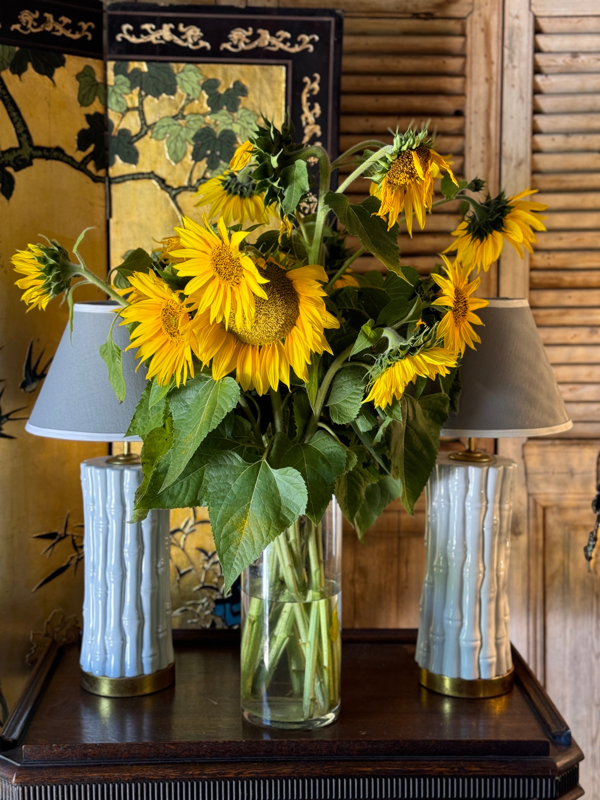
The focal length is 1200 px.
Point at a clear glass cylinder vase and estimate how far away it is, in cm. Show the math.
Position in the image: (293, 627)
Opposite edges: (282, 728), (306, 517)
Size in the image = √((306 - 282)² + (728 - 517)²) = 212 px
True size ≈ 27.5 cm
Depth = focal length × true size / size in the image = 1200 × 27.5 / 212 = 155.7 cm
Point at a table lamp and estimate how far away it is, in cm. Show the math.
Position in the image: (482, 506)
Opposite edges: (454, 695), (514, 302)
Size in the image = √((514 - 454)² + (695 - 302)²) = 398 px
True size ≈ 55.1 cm
Depth = focal length × true size / size in the image = 1200 × 55.1 / 398 = 166.1 cm
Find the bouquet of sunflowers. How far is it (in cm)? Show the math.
Position in the image: (297, 355)
Opposite edges: (249, 691), (353, 147)
Size in the image = √((353 - 249)² + (691 - 147)²) = 554 px
True size ≈ 65.2 cm
Depth = focal length × true size / size in the image = 1200 × 65.2 / 554 = 141.2 cm
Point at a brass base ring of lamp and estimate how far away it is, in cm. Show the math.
Position in the image: (467, 685)
Opposite edges: (418, 682), (512, 686)
Size in the image = √((512 - 418)² + (686 - 682)²) = 94 px
True size ≈ 13.1 cm
Depth = focal length × true size / size in the image = 1200 × 13.1 / 94 = 167.2 cm
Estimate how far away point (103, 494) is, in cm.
163.3
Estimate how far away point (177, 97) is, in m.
1.918
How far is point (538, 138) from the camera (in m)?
2.049
